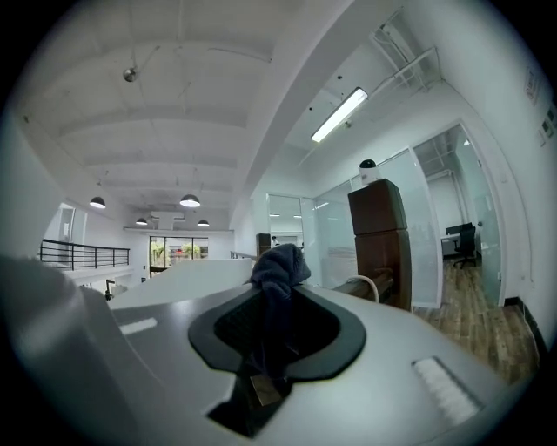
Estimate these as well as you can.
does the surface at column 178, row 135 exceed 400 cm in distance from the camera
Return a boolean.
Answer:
false
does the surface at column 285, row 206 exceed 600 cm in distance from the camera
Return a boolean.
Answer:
false
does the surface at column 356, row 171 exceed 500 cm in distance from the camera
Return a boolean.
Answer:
false
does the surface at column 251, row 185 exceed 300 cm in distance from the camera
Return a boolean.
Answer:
false
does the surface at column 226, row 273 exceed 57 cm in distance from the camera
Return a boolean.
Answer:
true
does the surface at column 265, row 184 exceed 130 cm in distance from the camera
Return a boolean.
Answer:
true
